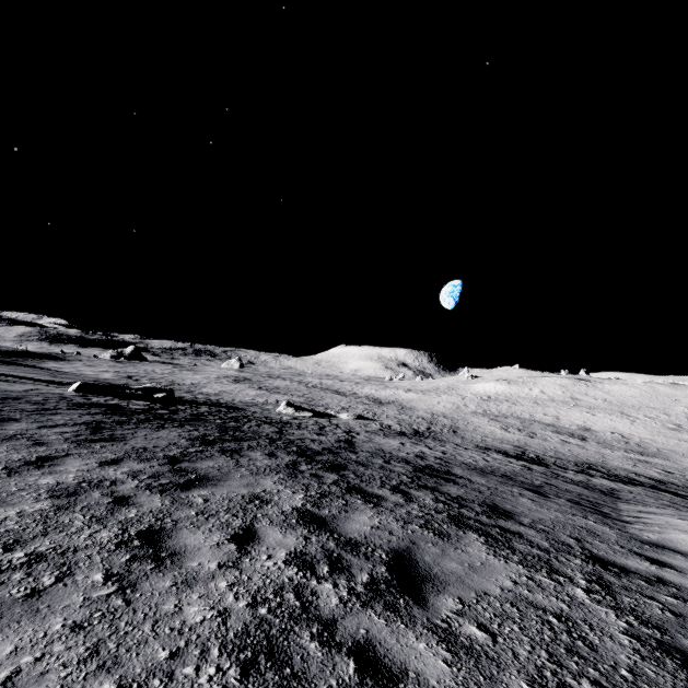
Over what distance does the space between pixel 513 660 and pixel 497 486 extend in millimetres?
8184

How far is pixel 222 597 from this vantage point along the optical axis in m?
2.98

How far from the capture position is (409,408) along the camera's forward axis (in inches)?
2107

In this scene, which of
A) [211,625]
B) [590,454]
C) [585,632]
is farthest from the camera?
[590,454]

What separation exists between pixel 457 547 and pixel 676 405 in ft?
229

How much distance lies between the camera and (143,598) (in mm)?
2832

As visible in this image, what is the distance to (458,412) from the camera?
52.5 metres

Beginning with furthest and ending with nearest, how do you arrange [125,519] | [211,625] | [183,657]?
[125,519] > [211,625] > [183,657]

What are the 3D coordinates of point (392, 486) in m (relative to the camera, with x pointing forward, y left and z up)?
(7.97, -1.10, -3.29)

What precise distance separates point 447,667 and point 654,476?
30.0 meters

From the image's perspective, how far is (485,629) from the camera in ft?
9.56

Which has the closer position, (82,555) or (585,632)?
(585,632)

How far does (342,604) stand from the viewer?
3064 millimetres

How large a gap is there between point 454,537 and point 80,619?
170 inches

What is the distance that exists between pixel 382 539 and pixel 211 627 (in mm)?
2541

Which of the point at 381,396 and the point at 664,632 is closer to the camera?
the point at 664,632

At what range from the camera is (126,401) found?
18933 millimetres

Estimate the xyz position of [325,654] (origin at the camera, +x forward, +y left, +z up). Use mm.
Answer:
(2444, 129, -2192)

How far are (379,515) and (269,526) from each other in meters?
1.83

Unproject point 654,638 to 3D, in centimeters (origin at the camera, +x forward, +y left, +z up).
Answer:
(304, -272, -259)

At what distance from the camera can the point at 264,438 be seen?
1323 cm

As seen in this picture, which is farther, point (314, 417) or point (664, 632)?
point (314, 417)

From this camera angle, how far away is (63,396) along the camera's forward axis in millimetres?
16773
